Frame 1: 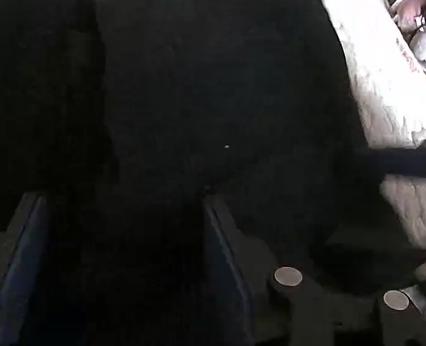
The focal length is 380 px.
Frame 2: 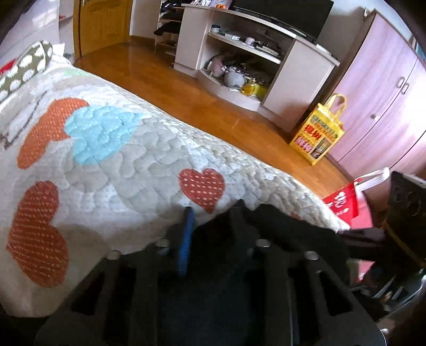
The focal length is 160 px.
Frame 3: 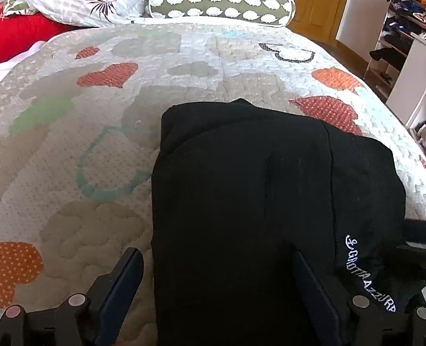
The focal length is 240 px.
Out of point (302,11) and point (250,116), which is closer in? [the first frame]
point (250,116)
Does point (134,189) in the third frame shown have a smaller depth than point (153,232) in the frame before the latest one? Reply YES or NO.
NO
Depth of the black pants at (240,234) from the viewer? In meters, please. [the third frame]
0.109
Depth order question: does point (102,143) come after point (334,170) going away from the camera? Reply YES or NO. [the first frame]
NO
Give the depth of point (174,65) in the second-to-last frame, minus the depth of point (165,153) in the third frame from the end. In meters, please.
1.125
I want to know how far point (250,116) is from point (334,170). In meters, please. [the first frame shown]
0.053
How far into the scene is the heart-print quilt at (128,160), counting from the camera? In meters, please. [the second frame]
0.131
